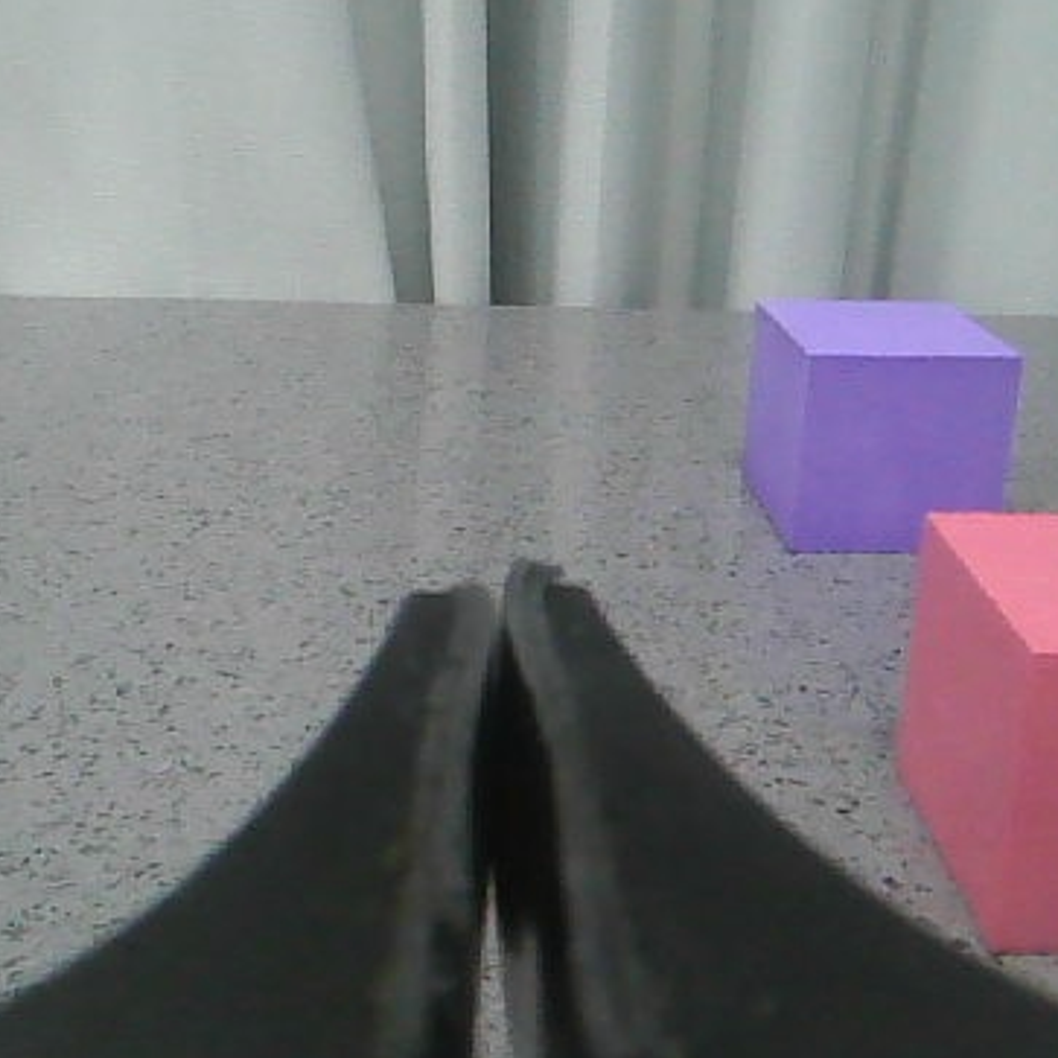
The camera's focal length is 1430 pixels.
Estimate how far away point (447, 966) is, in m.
0.070
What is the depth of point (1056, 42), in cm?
64.4
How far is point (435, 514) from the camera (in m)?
0.430
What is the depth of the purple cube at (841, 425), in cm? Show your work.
Physical size ~ 7.9 cm
Endpoints: (748, 423), (1013, 429)
Size in the image = sqrt((1013 - 748)**2 + (429 - 423)**2) = 265 px
Depth = focal length * physical size / size in the image = 1430 * 7.9 / 265 = 42.6 cm
